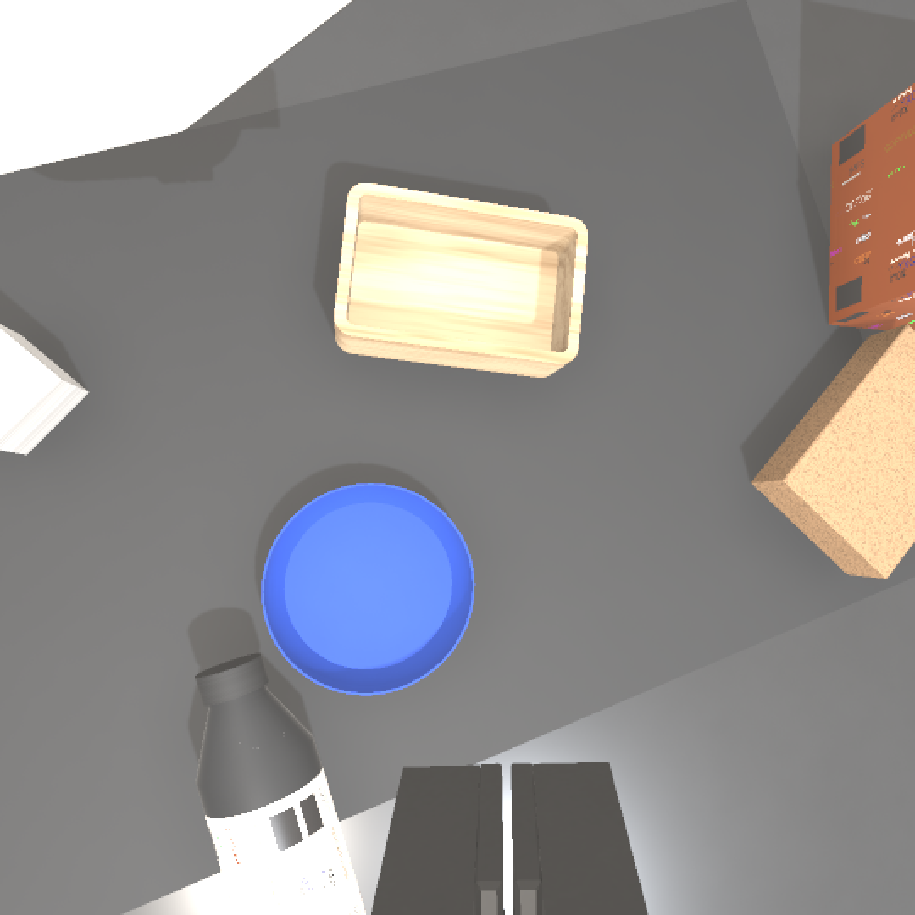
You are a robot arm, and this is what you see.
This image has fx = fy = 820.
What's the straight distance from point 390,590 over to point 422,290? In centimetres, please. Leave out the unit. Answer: 15.6
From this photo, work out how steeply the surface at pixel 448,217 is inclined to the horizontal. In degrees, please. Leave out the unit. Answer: 90
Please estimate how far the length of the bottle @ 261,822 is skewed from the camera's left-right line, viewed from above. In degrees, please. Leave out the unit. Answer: 73
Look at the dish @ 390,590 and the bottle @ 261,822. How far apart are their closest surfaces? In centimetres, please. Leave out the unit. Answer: 0.8
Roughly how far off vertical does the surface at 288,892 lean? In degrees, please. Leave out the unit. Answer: 85
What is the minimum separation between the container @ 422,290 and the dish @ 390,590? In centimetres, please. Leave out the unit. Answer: 6.6
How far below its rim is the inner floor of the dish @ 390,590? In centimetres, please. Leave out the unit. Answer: 1.7
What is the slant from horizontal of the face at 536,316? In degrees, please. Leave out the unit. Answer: 0
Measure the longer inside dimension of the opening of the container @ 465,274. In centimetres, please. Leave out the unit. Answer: 10.7
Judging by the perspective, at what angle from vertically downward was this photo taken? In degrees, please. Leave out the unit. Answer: 8
